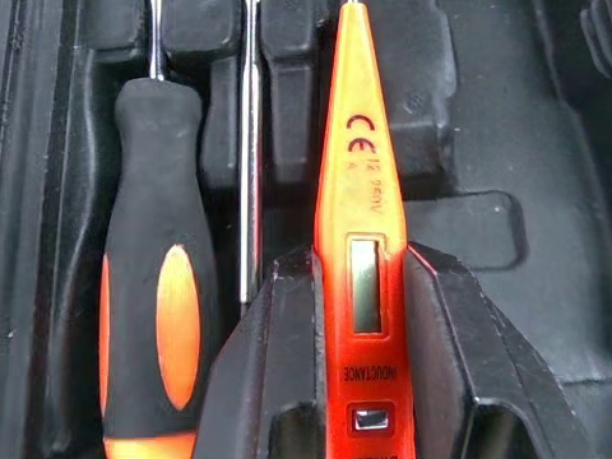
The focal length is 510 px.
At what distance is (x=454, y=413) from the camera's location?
0.062 m

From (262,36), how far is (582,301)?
0.305ft

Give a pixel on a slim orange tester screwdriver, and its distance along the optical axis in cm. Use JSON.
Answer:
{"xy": [358, 245], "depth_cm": 9.2}

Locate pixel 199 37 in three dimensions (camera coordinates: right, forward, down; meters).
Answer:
(-0.024, 0.115, -0.044)

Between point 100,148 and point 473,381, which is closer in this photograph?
point 473,381

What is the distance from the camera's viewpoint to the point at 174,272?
100 millimetres

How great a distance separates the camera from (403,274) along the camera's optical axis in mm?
92

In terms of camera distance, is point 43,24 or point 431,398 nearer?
point 431,398

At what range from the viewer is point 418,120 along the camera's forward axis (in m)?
0.107

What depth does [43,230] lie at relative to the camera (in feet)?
0.325

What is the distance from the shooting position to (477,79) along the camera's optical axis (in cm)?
12.5

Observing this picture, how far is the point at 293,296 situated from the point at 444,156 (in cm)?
4.9

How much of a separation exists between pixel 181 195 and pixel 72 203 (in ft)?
0.073

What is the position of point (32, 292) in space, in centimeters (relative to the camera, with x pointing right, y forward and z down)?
(-5.2, 9.6, 1.2)

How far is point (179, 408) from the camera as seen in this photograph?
0.307 feet

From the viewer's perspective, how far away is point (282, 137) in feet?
0.365

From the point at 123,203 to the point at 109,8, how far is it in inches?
1.93
